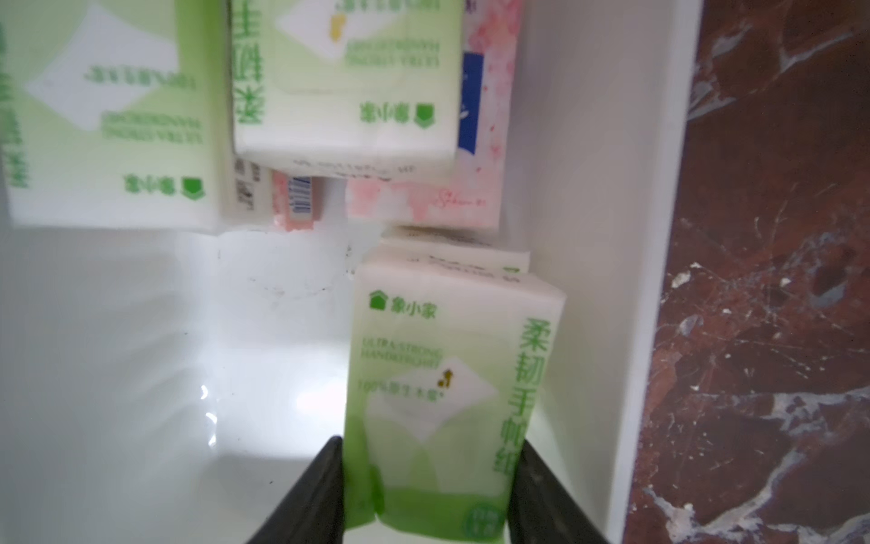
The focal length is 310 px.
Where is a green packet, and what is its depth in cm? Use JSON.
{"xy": [454, 327], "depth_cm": 7.4}
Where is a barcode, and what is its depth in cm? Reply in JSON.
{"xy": [303, 208], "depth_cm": 10.9}
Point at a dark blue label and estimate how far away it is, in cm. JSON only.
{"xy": [472, 66], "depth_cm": 9.1}
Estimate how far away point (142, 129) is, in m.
0.07
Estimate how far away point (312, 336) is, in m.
0.13
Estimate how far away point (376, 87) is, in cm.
6.6
